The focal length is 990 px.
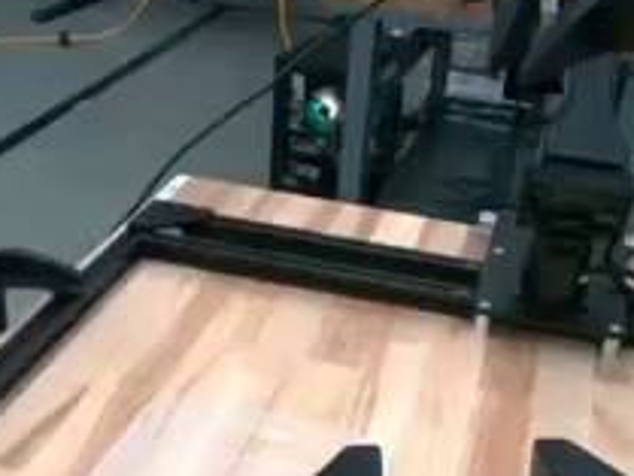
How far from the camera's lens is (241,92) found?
13.500ft

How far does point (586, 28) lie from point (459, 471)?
29.7 cm

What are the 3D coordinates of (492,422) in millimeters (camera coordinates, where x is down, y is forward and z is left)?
(134, 695, -127)

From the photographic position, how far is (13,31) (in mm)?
4594

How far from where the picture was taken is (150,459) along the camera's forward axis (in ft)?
2.091

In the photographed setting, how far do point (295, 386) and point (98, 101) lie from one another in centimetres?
330.6

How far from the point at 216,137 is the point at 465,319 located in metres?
2.839

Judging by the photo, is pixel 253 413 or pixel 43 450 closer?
pixel 43 450

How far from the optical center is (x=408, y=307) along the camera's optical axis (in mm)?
844

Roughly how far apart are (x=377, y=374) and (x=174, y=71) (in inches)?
145.72

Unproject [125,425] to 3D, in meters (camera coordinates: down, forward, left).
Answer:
(0.128, 0.667, 0.128)

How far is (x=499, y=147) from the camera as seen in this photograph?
322.0 centimetres

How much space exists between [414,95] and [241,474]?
2775mm

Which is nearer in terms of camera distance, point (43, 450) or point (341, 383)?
point (43, 450)

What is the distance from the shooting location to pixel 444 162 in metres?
3.067

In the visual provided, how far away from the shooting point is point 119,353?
0.750 m

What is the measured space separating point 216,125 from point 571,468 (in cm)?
335.5

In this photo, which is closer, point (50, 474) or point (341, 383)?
point (50, 474)

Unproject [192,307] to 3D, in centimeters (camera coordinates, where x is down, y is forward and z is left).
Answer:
(5.9, 82.0, 10.2)

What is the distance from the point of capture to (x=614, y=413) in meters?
0.716

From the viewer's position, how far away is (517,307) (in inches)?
32.06
